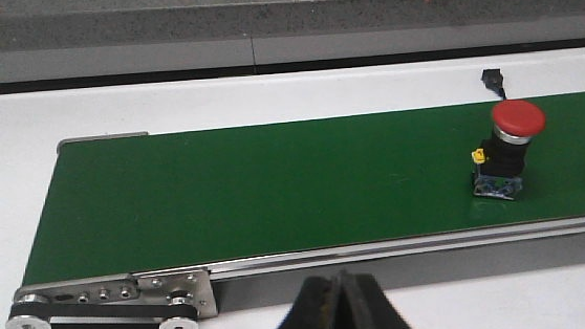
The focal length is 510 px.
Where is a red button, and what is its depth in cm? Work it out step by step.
Pixel: (518, 117)
Endpoints: (493, 118), (545, 118)
Size in pixels = 545 - 493 = 52 px
Real size ~ 3.7 cm
Depth = focal length * real size / size in pixels = 510 * 3.7 / 52 = 36.3 cm
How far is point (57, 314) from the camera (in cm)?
34.9
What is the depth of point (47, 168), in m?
0.534
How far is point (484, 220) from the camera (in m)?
0.398
